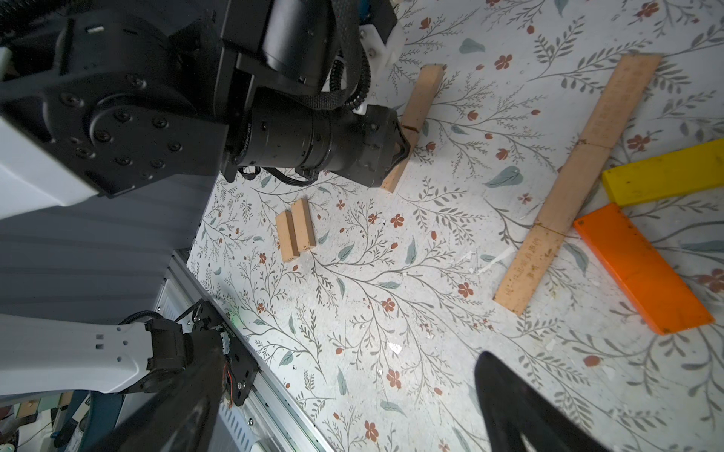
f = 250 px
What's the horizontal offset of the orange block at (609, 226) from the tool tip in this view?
right: 20.4 cm

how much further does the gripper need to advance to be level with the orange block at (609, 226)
around 11.7 cm

